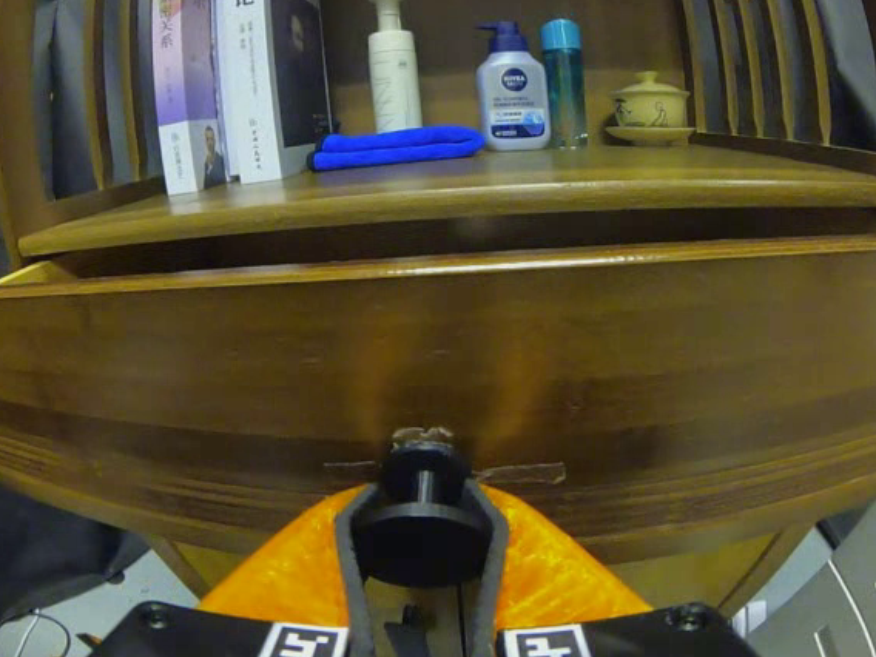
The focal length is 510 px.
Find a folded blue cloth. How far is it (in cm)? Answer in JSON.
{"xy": [398, 147], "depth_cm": 38.0}
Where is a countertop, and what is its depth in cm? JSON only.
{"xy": [668, 179], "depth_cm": 19.7}
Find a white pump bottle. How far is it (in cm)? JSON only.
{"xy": [394, 64], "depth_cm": 40.6}
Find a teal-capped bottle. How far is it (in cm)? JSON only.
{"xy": [562, 84], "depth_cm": 40.6}
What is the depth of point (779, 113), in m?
0.31
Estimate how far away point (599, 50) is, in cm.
46.4
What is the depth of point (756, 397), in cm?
13.0
